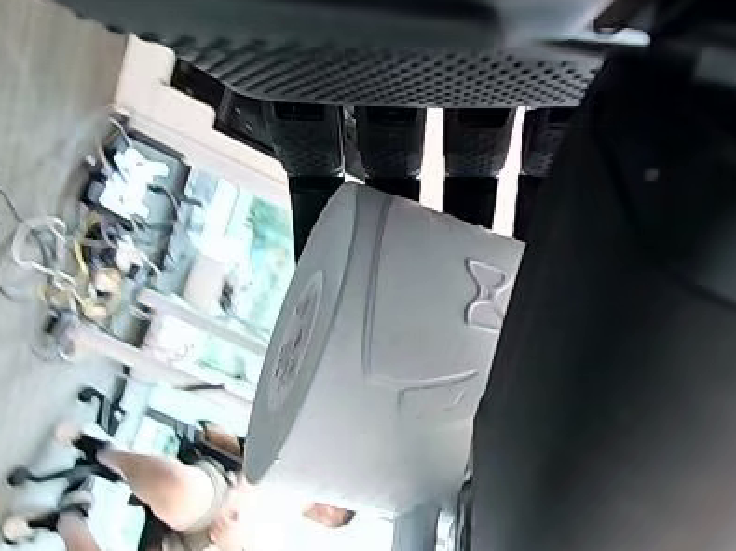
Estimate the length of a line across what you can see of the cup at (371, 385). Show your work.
Actual size ≈ 5.8 cm
Edges: (340, 505), (419, 206)
Size in the image = √((419 - 340)² + (505 - 206)²) = 309 px
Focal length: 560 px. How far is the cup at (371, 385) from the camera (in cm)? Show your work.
Distance = focal length × actual size / size in the image = 560 × 5.8 / 309 = 10.5 cm
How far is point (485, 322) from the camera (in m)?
0.11
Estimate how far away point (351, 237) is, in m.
0.11
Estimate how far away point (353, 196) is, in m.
0.11
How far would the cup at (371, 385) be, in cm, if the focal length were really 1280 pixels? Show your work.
Distance = focal length × actual size / size in the image = 1280 × 5.8 / 309 = 24.0 cm
